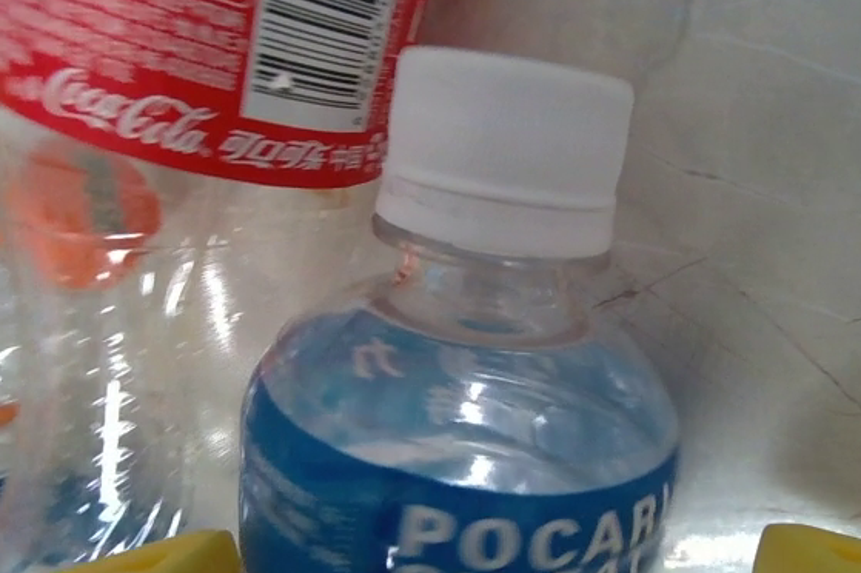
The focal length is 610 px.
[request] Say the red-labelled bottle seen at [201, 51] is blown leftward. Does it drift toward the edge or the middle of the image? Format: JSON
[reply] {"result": "the edge"}
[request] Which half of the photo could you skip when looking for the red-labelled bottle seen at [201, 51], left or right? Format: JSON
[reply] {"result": "right"}
